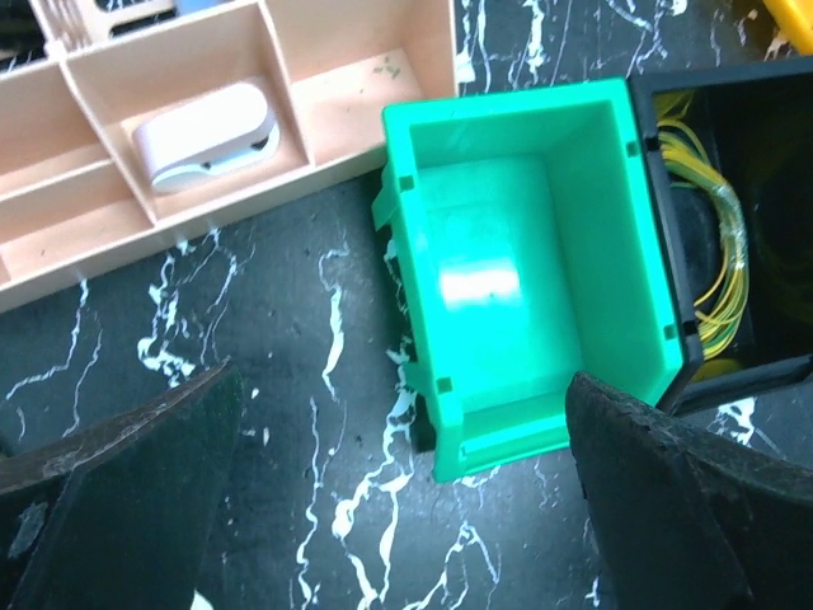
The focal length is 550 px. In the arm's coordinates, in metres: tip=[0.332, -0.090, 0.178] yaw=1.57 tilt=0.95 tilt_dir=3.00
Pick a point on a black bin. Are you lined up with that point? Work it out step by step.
Black bin: pixel (764, 117)
Where the gripper would land if it went straight down: (349, 358)
Offset right in the image: about 0.236 m
Offset up in the image: about 0.139 m
Image right, in the arm's axes = (cos(yaw), sin(yaw)) = (cos(1.57), sin(1.57)) = (0.001, 1.000)
Image up, in the arm's axes = (-sin(yaw), cos(yaw)) = (-1.000, 0.001)
Move = offset right * image right + offset up * image up = 0.236 * (0.001, 1.000) + 0.139 * (-1.000, 0.001) = (-0.139, 0.236) m
Target = tip + move = (0.332, -0.090) + (-0.139, 0.236) = (0.193, 0.146) m
Distance to move = sqrt((-0.139)^2 + 0.236^2) = 0.274 m
Lined up (within 0.02 m)? 0.274 >= 0.02, so no
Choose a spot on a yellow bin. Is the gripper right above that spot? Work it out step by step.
Yellow bin: pixel (804, 28)
Where the gripper would land if it went straight down: (349, 358)
Offset right in the image: about 0.277 m
Offset up in the image: about 0.202 m
Image right, in the arm's axes = (cos(yaw), sin(yaw)) = (cos(1.57), sin(1.57)) = (0.001, 1.000)
Image up, in the arm's axes = (-sin(yaw), cos(yaw)) = (-1.000, 0.001)
Move = offset right * image right + offset up * image up = 0.277 * (0.001, 1.000) + 0.202 * (-1.000, 0.001) = (-0.202, 0.277) m
Target = tip + move = (0.332, -0.090) + (-0.202, 0.277) = (0.130, 0.187) m
Distance to move = sqrt((-0.202)^2 + 0.277^2) = 0.343 m
Lined up (within 0.02 m)? 0.343 >= 0.02, so no
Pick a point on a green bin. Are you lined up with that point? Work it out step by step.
Green bin: pixel (513, 202)
Where the gripper would land if it went straight down: (349, 358)
Offset right in the image: about 0.097 m
Offset up in the image: about 0.092 m
Image right, in the arm's axes = (cos(yaw), sin(yaw)) = (cos(1.57), sin(1.57)) = (0.001, 1.000)
Image up, in the arm's axes = (-sin(yaw), cos(yaw)) = (-1.000, 0.001)
Move = offset right * image right + offset up * image up = 0.097 * (0.001, 1.000) + 0.092 * (-1.000, 0.001) = (-0.092, 0.097) m
Target = tip + move = (0.332, -0.090) + (-0.092, 0.097) = (0.240, 0.007) m
Distance to move = sqrt((-0.092)^2 + 0.097^2) = 0.134 m
Lined up (within 0.02 m)? 0.134 >= 0.02, so no
